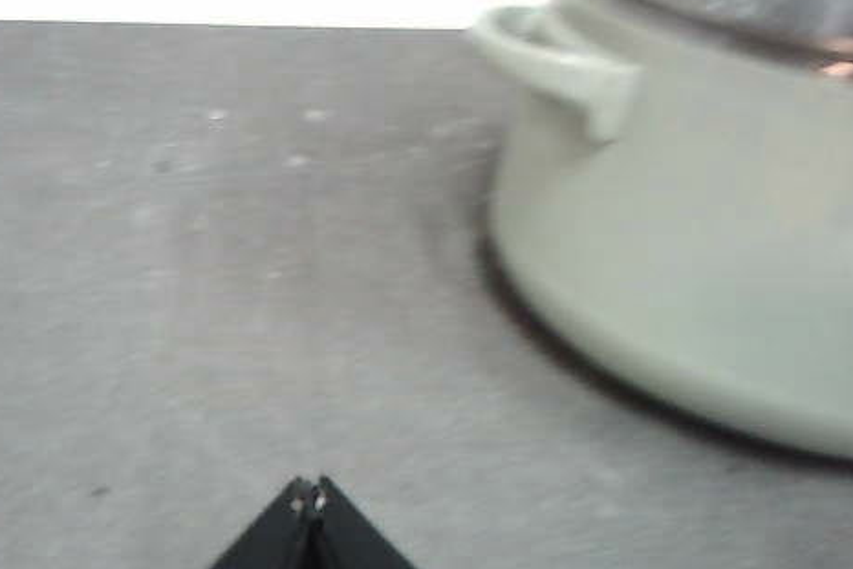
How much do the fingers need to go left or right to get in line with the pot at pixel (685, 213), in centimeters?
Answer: 11.6 centimeters to the right.
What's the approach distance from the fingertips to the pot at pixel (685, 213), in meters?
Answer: 0.140 meters.
